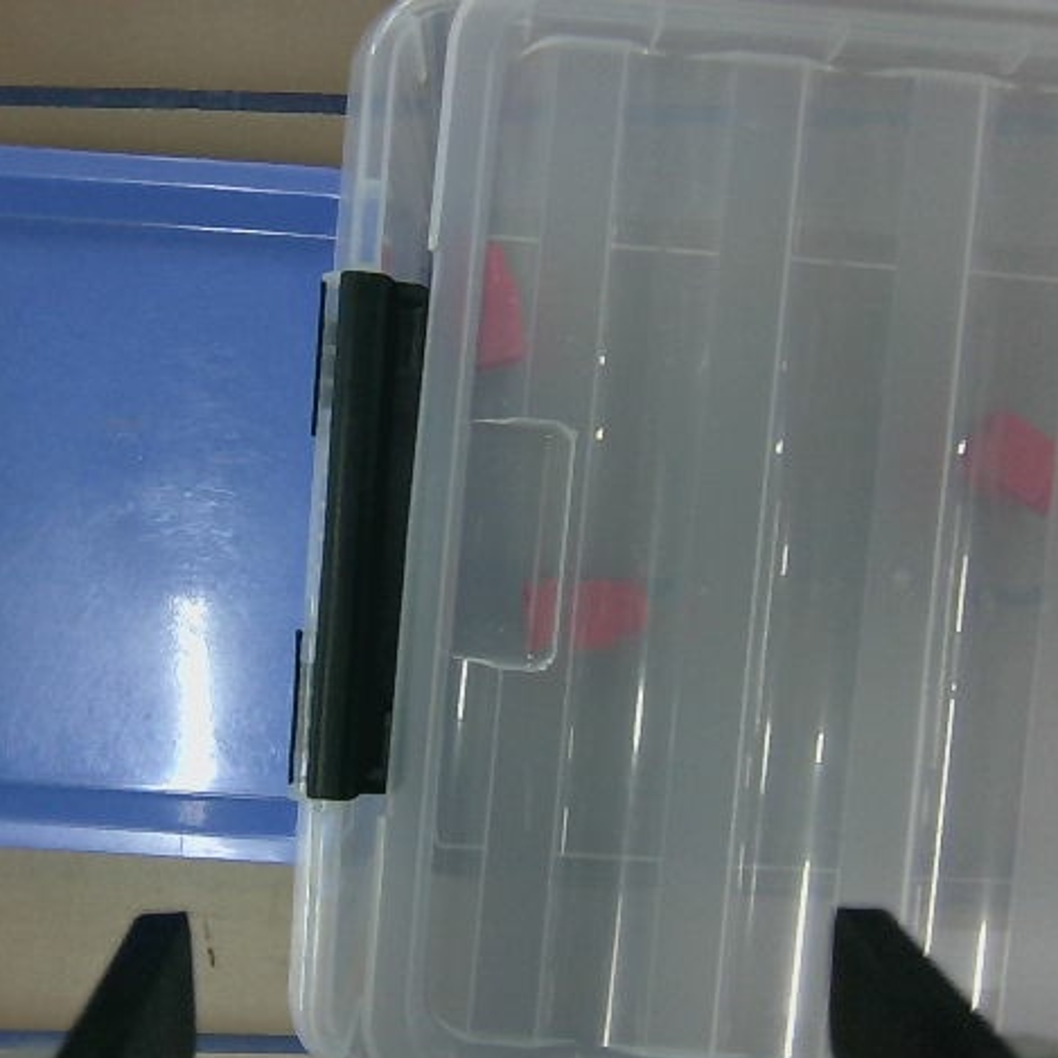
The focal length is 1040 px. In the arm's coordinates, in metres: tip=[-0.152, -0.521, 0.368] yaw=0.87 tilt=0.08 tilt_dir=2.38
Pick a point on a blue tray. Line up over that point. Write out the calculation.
Blue tray: at (73, 472)
Going straight down, the gripper lands at: (458, 645)
Gap right in the image ≈ -0.192 m
Gap up in the image ≈ 0.088 m
Image right, in the arm's axes = (cos(yaw), sin(yaw)) = (cos(0.87), sin(0.87)) = (0.645, 0.764)
Image up, in the arm's axes = (-sin(yaw), cos(yaw)) = (-0.764, 0.645)
Move = gap right × image right + gap up × image up = -0.192 × (0.645, 0.764) + 0.088 × (-0.764, 0.645) = (-0.191, -0.090) m
Goal = tip + move = (-0.152, -0.521) + (-0.191, -0.090) = (-0.343, -0.611) m
Distance to move = √((-0.191)² + (-0.090)²) = 0.211 m
Lined up already (within 0.02 m)? 0.211 ≥ 0.02, so no
